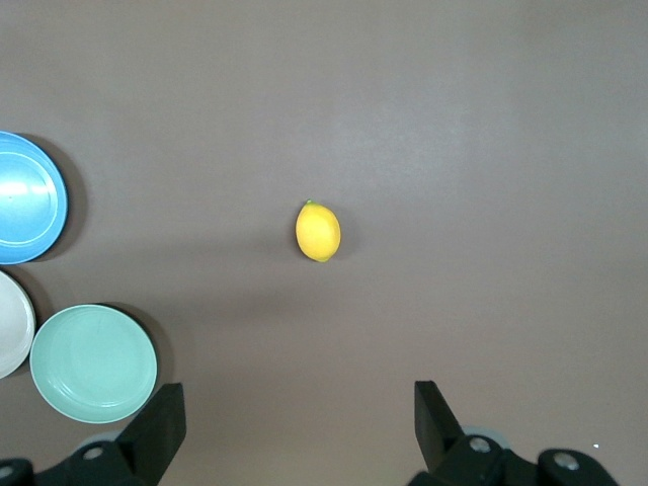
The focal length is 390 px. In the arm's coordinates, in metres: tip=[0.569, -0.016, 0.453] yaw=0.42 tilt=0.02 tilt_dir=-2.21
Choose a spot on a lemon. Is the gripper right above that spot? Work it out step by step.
Lemon: at (319, 232)
Spot straight below the gripper: (320, 251)
Offset right in the image ≈ -0.002 m
Offset up in the image ≈ 0.027 m
Image right, in the arm's axes = (cos(yaw), sin(yaw)) = (cos(0.42), sin(0.42)) = (0.913, 0.408)
Image up, in the arm's axes = (-sin(yaw), cos(yaw)) = (-0.408, 0.913)
Move = offset right × image right + offset up × image up = -0.002 × (0.913, 0.408) + 0.027 × (-0.408, 0.913) = (-0.013, 0.024) m
New position = tip + move = (0.569, -0.016) + (-0.013, 0.024) = (0.556, 0.008) m
Distance to move = √((-0.013)² + 0.024²) = 0.027 m
Lined up (within 0.02 m)? 0.027 ≥ 0.02, so no
